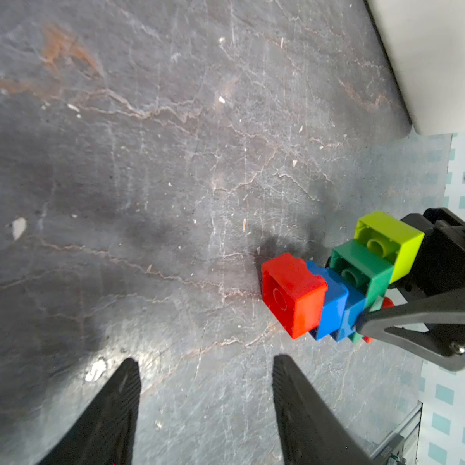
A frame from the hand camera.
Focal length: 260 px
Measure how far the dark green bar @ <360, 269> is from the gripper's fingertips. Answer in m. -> 0.127
